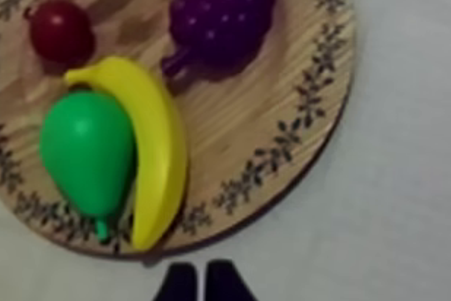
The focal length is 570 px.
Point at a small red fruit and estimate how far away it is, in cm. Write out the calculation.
Position in the image: (60, 31)
Edge pixels: (29, 32), (92, 32)
Span in the image = 92 - 29 = 63 px
Actual span ≈ 4.9 cm
Depth = focal length · actual span / span in the image = 570 · 4.9 / 63 = 44.3 cm
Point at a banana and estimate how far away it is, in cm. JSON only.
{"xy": [118, 78], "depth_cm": 39.6}
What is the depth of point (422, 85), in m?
0.372
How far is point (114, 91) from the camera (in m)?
0.396
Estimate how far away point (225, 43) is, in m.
0.383
